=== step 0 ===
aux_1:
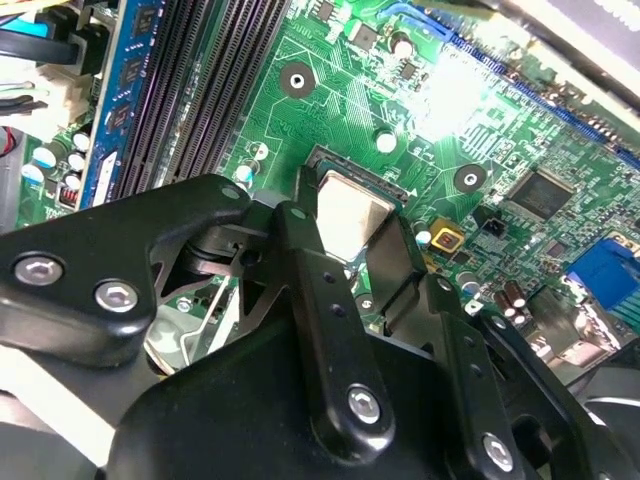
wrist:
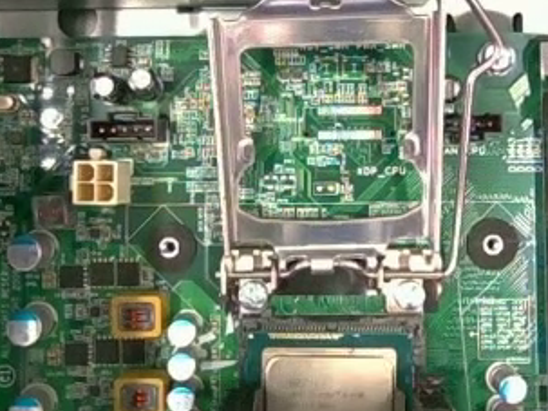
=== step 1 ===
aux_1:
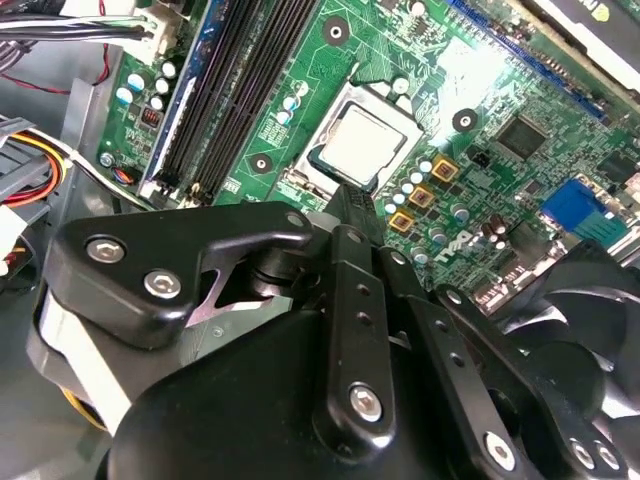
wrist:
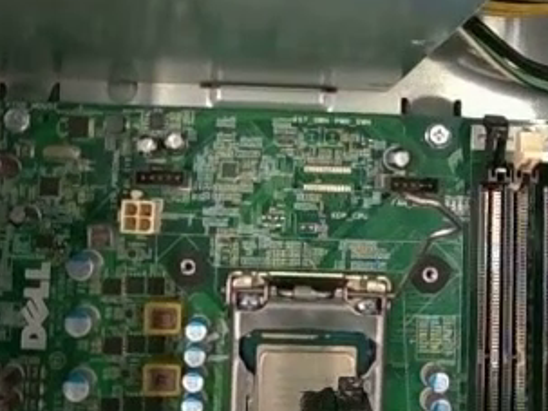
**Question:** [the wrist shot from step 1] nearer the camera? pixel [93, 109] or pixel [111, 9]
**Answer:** Pixel [111, 9]

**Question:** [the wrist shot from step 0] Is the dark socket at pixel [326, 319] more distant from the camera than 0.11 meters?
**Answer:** Yes

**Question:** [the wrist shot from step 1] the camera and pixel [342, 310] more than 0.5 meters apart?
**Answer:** No

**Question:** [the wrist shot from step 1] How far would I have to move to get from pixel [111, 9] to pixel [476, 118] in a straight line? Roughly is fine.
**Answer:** Roughly 0.13 meters

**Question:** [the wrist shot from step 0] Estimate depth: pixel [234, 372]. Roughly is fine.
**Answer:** Roughly 0.17 meters

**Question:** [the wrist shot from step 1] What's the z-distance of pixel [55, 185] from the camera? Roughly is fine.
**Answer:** Roughly 0.23 meters

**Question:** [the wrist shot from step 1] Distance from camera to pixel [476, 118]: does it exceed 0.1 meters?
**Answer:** Yes

